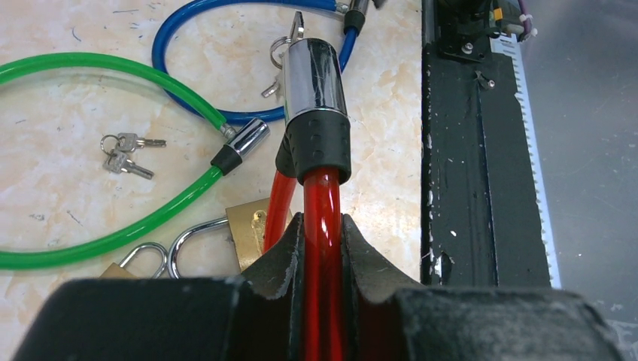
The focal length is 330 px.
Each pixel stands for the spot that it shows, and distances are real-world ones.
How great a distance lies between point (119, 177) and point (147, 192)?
0.027m

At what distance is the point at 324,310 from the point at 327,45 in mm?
101

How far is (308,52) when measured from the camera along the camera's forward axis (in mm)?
128

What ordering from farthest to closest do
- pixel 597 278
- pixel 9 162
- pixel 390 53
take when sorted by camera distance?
pixel 390 53
pixel 597 278
pixel 9 162

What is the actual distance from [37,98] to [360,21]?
325 mm

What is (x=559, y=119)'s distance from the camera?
38.4 cm

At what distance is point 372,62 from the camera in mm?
373

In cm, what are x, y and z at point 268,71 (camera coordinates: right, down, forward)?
(-5.9, -11.5, 34.2)

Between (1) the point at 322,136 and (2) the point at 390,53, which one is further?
(2) the point at 390,53

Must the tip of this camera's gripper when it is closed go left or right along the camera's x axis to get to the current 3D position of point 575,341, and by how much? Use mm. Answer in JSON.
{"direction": "right", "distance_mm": 24}

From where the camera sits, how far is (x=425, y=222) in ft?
1.003

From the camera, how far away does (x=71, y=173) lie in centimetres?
26.4

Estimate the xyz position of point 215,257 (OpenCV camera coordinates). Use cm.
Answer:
(-8.7, 6.1, 25.8)

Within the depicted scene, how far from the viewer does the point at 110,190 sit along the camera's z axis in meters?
0.264

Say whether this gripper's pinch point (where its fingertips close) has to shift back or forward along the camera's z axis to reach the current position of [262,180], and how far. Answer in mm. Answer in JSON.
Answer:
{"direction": "forward", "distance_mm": 142}

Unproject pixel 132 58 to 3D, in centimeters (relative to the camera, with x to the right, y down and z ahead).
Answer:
(-19.0, -12.1, 31.9)

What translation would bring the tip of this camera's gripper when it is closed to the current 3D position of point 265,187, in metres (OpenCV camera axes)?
(-0.052, -0.013, 0.140)

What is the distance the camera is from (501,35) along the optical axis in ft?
1.395

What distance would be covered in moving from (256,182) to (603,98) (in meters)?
0.449

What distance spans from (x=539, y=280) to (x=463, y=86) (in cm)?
22.1

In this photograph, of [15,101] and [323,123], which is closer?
[323,123]

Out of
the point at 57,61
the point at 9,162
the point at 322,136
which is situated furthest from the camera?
the point at 57,61

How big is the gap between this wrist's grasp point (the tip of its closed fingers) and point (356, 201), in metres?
0.154

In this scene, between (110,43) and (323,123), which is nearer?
(323,123)

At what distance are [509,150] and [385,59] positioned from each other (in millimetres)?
171

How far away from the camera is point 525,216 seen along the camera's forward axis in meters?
0.319

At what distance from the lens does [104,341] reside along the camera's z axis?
0.102 ft
